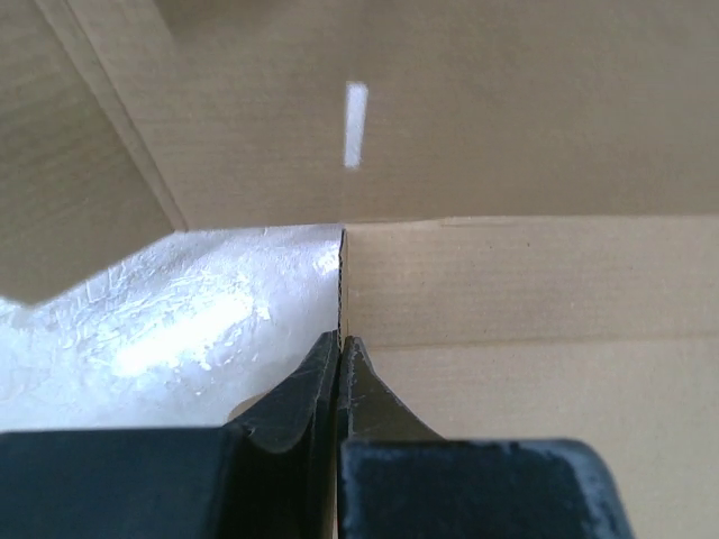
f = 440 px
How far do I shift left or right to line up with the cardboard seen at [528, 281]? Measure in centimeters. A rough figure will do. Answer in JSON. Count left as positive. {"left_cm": -7}
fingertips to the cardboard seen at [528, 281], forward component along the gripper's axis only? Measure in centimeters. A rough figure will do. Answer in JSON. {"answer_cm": 3}
